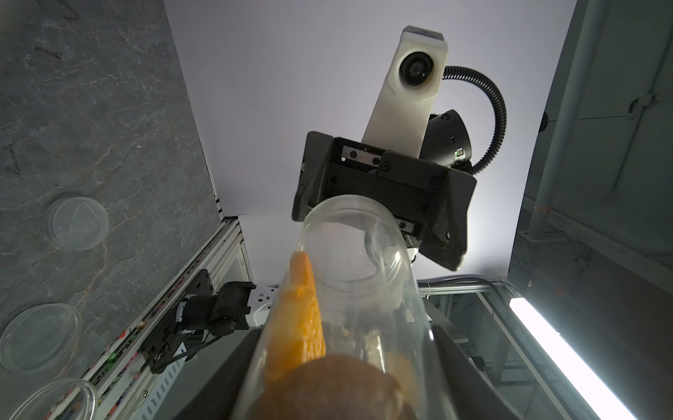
- Distance from camera to point (563, 253) minus distance to point (123, 126): what is it? A rough figure will do.
- 68 inches.
- What's the difference between how far point (619, 330) is and how far point (123, 64) is from the camera? A rough figure will do.
- 57 inches.
- Find the distance between point (480, 375) and the camera. A rough figure will do.
- 3 inches.
